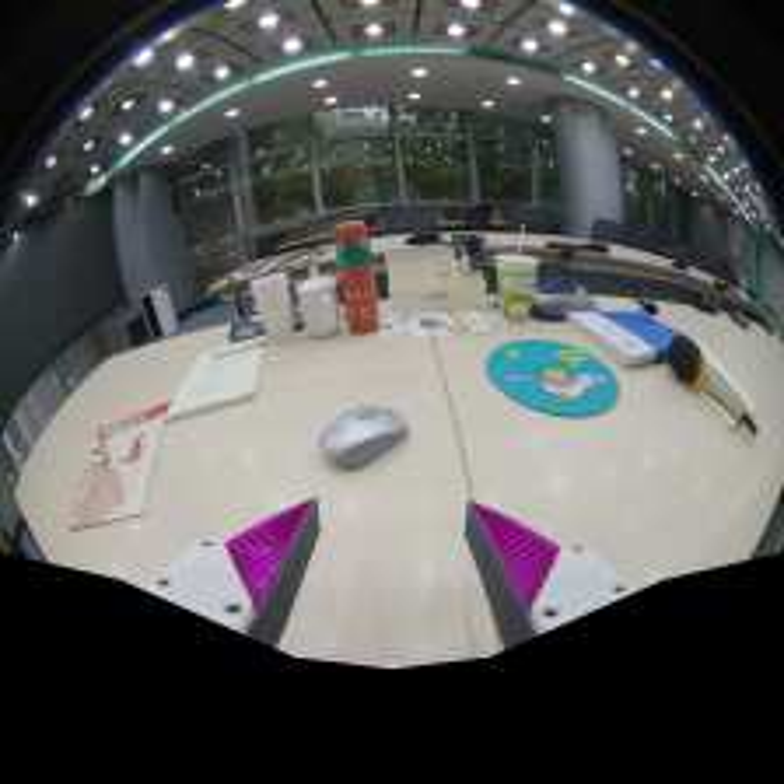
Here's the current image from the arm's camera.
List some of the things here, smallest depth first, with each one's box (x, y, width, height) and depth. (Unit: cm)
1. silver computer mouse: [318, 406, 92, 63], 31.0 cm
2. round teal mouse pad: [486, 340, 134, 76], 40.4 cm
3. blue and white book: [567, 312, 112, 56], 44.7 cm
4. white booklet: [168, 340, 98, 80], 50.4 cm
5. red bottle: [332, 220, 50, 112], 50.7 cm
6. green and white cup: [494, 256, 45, 66], 51.5 cm
7. white mug: [298, 276, 42, 60], 56.9 cm
8. sticker sheet: [382, 312, 108, 28], 62.1 cm
9. beige box: [385, 245, 101, 67], 69.1 cm

